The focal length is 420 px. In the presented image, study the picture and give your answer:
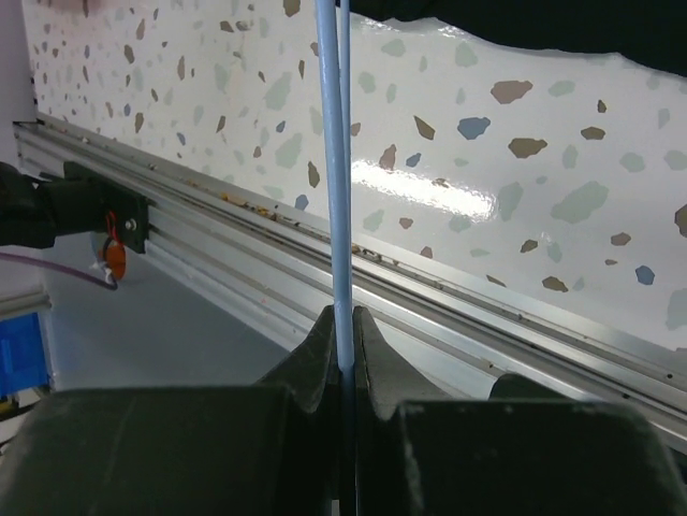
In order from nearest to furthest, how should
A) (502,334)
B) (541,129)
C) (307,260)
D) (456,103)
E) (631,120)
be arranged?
1. (631,120)
2. (541,129)
3. (456,103)
4. (502,334)
5. (307,260)

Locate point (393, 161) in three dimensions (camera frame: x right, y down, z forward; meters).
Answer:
(0.027, -0.067, 0.275)

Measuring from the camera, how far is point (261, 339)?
40.1 cm

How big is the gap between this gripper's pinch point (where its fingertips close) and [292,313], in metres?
0.22

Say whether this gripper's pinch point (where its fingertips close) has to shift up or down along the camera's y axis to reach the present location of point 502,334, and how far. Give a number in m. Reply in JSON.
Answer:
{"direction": "down", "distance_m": 0.026}

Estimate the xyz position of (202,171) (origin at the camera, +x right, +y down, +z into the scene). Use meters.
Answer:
(-0.143, -0.089, 0.402)

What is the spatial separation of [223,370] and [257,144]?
0.25 meters

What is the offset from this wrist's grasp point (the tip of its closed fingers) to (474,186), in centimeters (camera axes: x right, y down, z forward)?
(7.3, -6.3, 9.7)

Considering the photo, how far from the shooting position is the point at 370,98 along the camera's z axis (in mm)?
274

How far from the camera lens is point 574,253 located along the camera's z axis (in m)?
0.22

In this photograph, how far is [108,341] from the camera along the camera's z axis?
635 mm

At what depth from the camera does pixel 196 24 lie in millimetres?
359

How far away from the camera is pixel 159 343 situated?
0.53 m

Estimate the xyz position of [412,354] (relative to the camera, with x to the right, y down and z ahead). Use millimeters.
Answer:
(43, 63, 298)

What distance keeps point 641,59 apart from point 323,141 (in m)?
0.19

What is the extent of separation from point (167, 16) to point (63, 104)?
277 millimetres

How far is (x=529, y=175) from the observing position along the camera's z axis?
22.6 centimetres

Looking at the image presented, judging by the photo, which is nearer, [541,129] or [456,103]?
[541,129]

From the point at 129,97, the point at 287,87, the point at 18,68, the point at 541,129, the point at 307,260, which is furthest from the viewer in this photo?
the point at 18,68

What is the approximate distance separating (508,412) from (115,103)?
556 mm

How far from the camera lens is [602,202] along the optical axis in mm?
209

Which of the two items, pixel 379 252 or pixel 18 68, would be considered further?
pixel 18 68

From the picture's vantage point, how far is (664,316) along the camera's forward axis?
20.4cm

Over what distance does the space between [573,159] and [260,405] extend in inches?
8.82

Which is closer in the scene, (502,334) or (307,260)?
(502,334)

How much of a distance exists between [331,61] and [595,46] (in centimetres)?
17.4

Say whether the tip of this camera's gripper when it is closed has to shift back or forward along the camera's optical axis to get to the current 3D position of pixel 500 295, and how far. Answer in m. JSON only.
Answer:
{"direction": "forward", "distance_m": 0.102}
